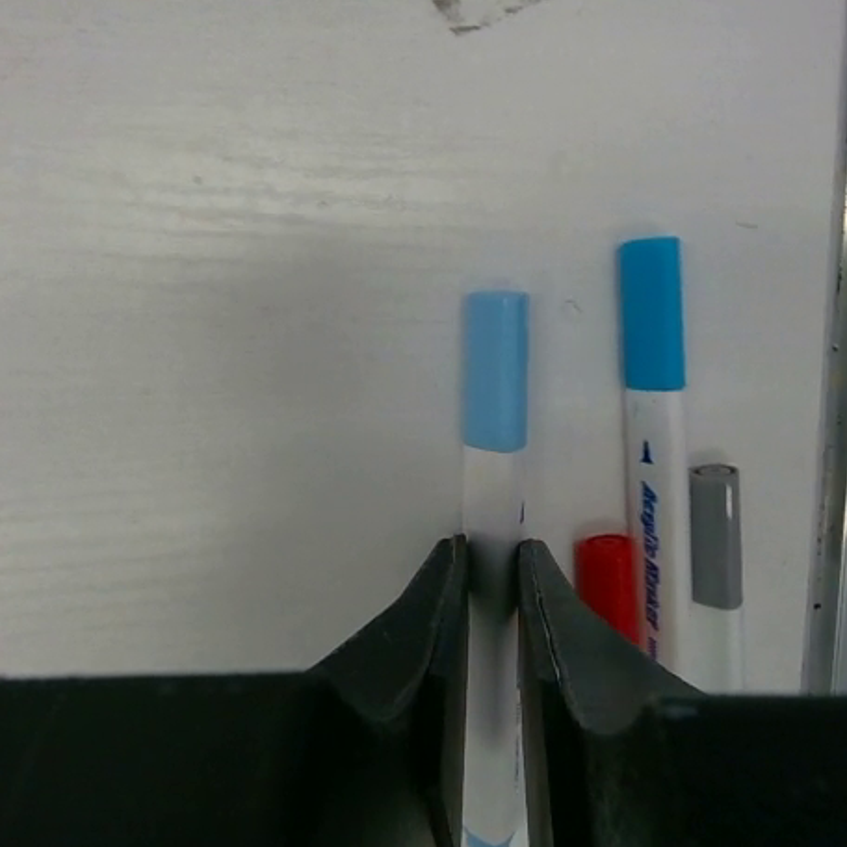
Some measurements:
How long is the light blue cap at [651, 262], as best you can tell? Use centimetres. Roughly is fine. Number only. 3
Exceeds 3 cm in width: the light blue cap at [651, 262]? no
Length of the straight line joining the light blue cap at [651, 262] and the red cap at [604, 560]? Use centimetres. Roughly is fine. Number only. 6
